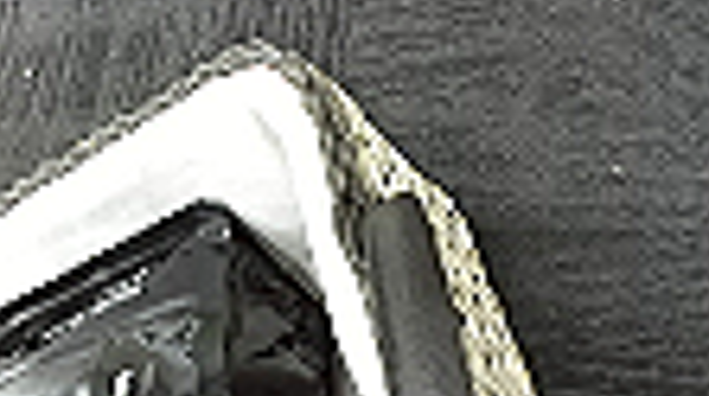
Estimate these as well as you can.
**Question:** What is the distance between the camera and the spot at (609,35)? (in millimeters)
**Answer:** 323

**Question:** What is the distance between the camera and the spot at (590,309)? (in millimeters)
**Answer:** 281

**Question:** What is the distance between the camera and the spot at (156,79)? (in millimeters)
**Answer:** 473

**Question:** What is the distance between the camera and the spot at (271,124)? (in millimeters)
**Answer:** 200

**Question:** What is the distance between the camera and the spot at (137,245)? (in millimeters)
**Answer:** 257

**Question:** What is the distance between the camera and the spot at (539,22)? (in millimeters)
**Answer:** 343

